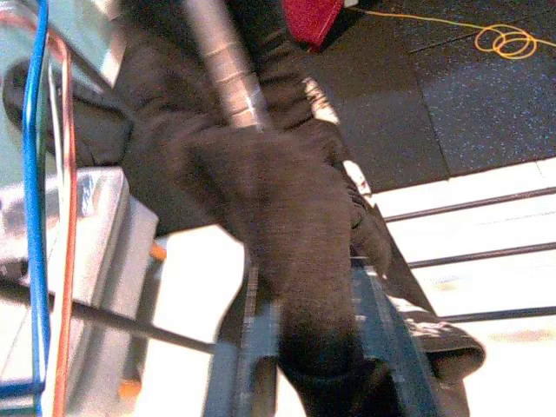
Q: what depth is the spot at (420, 80) at
A: 989mm
Q: Which is nearer in depth, the spot at (321, 202) or the spot at (408, 207)?
A: The spot at (321, 202)
Q: I want to know how far the spot at (513, 92) is from the camera.
A: 873mm
Q: Estimate depth: the spot at (329, 316).
A: 65mm
Q: Tell me how far into the scene the spot at (293, 248) sits, measured from the camera.
A: 66mm
Q: the depth at the spot at (281, 311)?
A: 66mm
